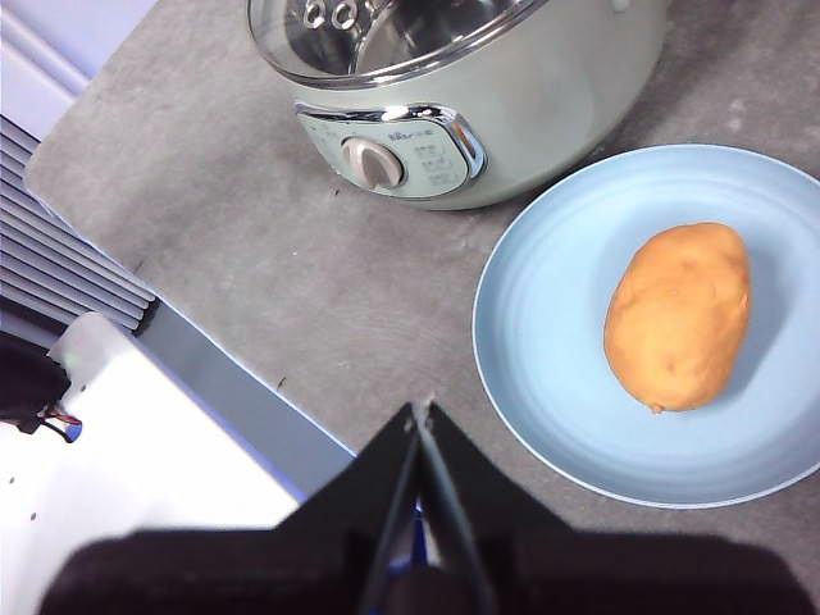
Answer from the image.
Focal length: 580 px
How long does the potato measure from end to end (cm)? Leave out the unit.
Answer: 8.7
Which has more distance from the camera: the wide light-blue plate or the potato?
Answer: wide light-blue plate
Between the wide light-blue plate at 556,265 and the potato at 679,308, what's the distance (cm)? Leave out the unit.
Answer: 10.3
